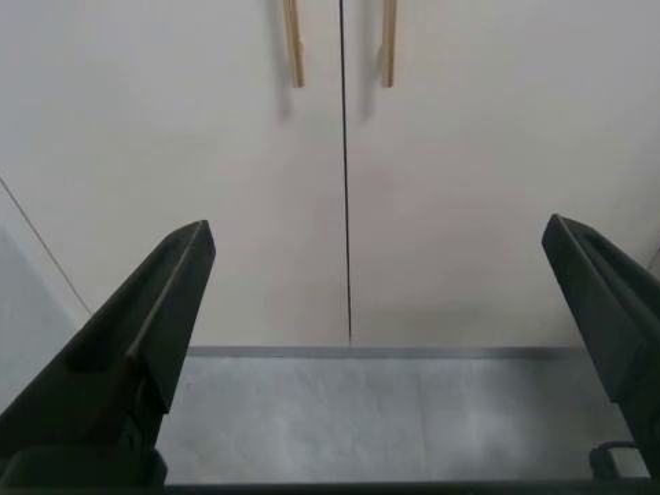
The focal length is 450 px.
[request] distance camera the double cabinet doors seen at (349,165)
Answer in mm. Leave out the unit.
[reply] 425
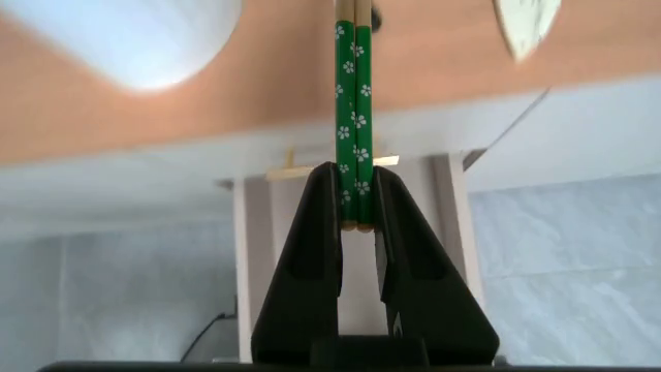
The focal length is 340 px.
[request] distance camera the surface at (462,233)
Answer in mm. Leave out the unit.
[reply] 457
